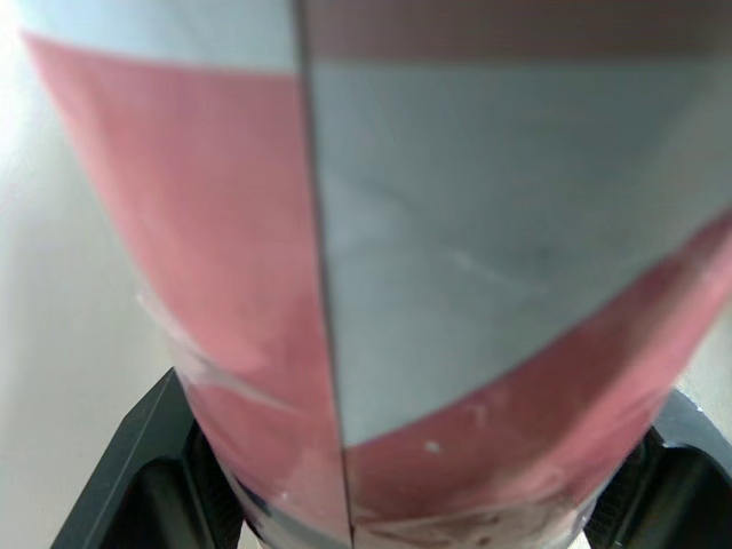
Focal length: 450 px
Query: From this vantage point, how far off is the point at (554, 49)? No need to be exact. Tell me briefly.
Result: That's 3 inches.
Query: Could you estimate how far the point at (660, 159) is from the camera? No need to be exact. Tell me briefly.
Result: The camera is 3 inches from the point at (660, 159).
Query: How far does the camera sit from the point at (305, 197)? No need to be exact. Tell me briefly.
Result: I'd say 2 inches.
Query: Estimate, in the real 3D scene, the distance from the point at (477, 16) to the point at (183, 149). No need to be exact. Tell me briefly.
Result: I get 2 inches.
